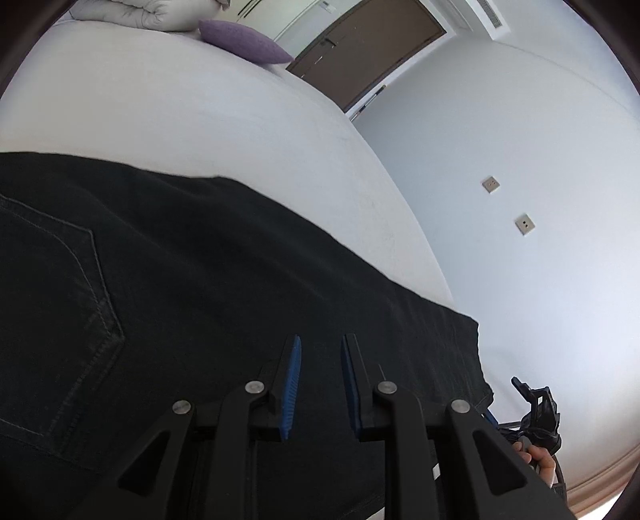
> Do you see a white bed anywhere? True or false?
True.
